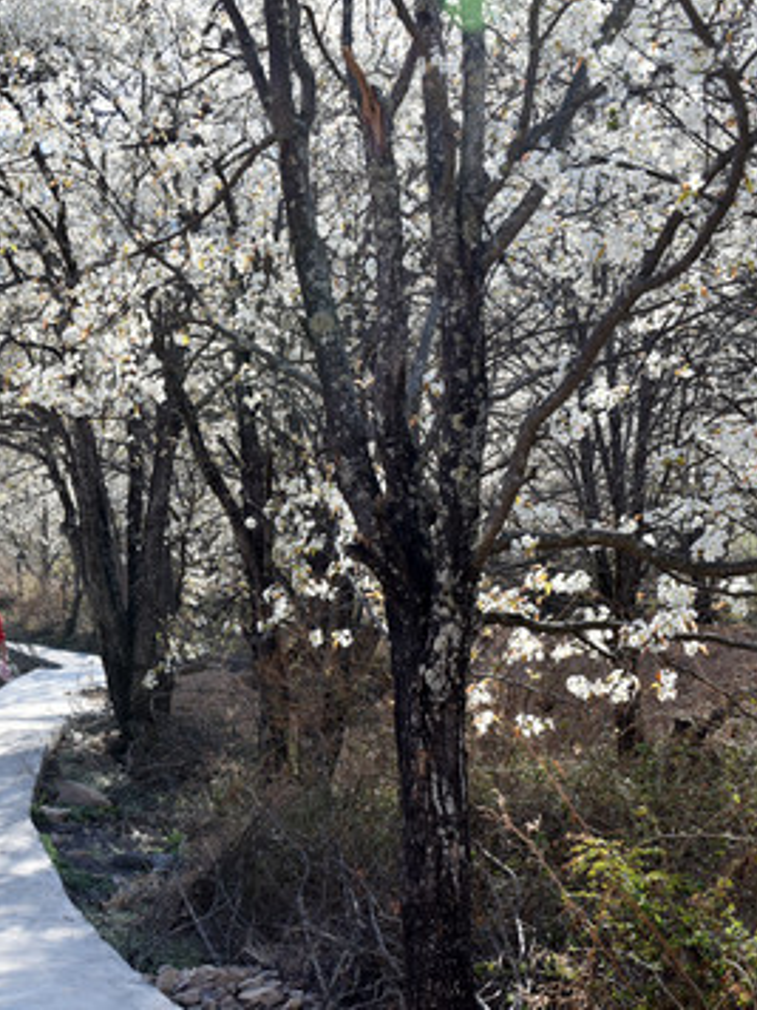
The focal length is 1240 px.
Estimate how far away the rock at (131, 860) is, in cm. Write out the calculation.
Edge pixels: (109, 861), (153, 862)
Actual size ≈ 29.0 cm
Apparent size = √((153 - 109)² + (862 - 861)²) = 44 px
Depth = focal length × actual size / apparent size = 1240 × 29.0 / 44 = 817.3 cm
